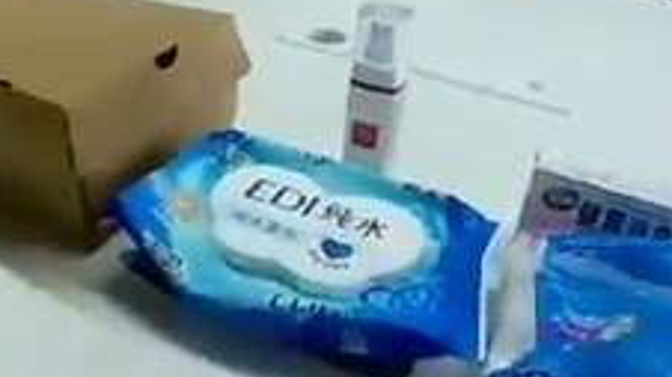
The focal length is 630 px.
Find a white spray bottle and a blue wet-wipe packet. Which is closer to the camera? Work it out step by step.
White spray bottle: at (379, 78), depth ≈ 33.0 cm
Blue wet-wipe packet: at (346, 262), depth ≈ 27.6 cm
Depths: 27.6 < 33.0
Closer: blue wet-wipe packet
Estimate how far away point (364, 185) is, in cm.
32.6
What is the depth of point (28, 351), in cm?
26.8
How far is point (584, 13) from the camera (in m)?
0.745
